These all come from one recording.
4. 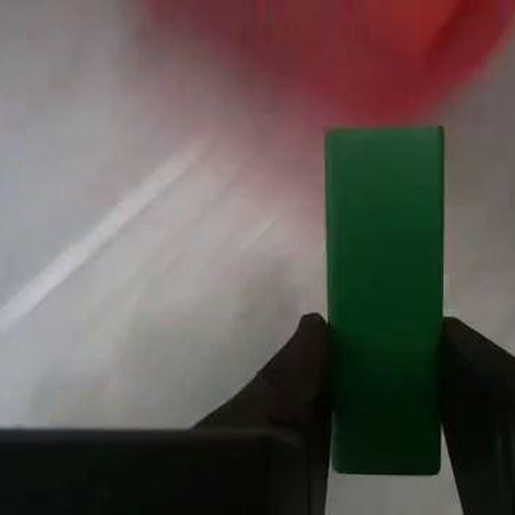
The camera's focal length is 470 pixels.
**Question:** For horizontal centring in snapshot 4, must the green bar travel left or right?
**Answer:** Left

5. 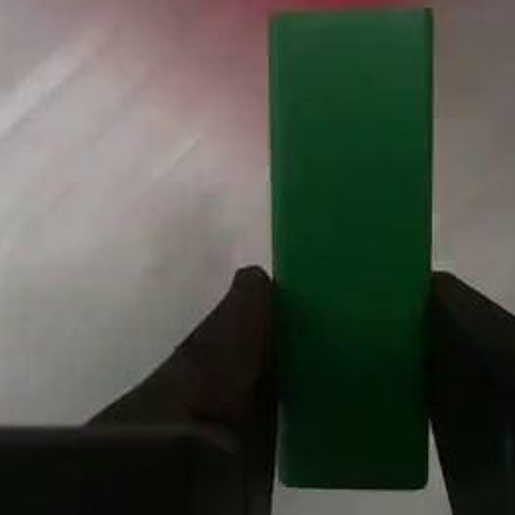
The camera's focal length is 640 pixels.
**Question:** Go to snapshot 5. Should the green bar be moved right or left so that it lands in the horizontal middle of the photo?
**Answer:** Left

